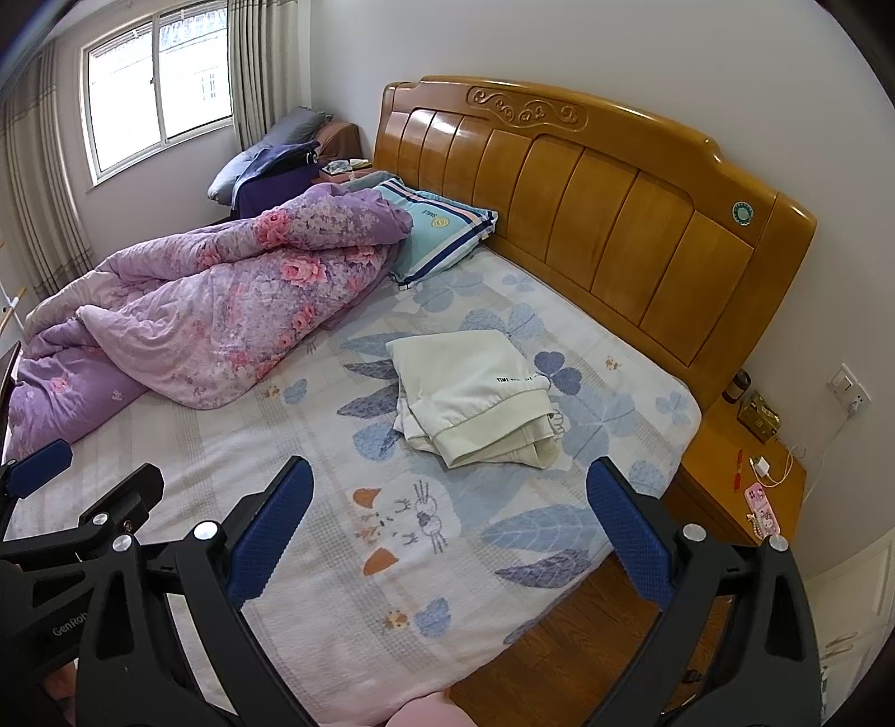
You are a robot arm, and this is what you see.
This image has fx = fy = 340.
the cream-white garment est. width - 307 millimeters
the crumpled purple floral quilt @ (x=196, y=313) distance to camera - 711 millimeters
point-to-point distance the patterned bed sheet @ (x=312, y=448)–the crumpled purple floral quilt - 491 millimeters
